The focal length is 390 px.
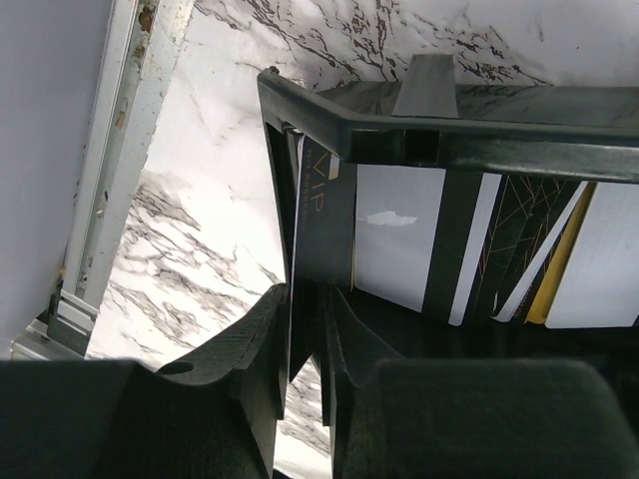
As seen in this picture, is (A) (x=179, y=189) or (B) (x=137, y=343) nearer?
(A) (x=179, y=189)

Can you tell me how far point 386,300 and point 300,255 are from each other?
5.8 cm

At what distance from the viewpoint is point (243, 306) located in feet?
0.818

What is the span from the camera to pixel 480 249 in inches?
5.95

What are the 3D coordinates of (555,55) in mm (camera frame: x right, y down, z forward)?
(79, -64, 131)

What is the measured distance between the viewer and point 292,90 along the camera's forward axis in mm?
104

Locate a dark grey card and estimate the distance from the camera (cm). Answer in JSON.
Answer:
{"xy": [318, 200], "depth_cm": 13.3}

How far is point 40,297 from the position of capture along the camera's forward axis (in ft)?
1.092

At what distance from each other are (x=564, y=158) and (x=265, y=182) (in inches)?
5.44

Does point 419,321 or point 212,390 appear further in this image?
point 419,321

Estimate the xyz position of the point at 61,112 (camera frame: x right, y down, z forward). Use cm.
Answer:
(-14.0, -7.1, 20.8)

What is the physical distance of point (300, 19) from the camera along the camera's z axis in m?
0.144

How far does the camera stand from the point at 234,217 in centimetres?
20.8

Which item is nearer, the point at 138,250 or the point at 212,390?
the point at 212,390

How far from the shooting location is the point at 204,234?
0.221m

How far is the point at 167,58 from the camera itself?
0.605 ft

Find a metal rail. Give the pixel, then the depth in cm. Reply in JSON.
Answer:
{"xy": [111, 150], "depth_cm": 22.9}

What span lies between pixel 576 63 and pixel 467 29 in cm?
3.8

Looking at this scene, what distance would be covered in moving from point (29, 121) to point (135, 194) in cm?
5.8
